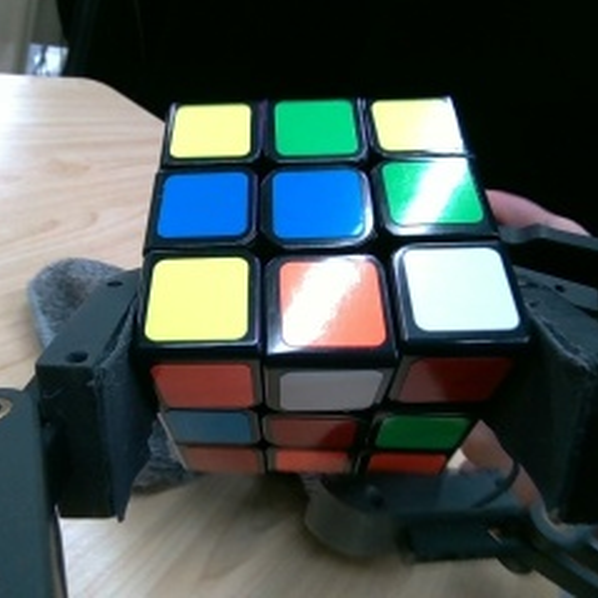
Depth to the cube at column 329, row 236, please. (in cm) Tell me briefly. Roughly 8.8 cm.
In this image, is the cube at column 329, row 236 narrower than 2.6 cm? no
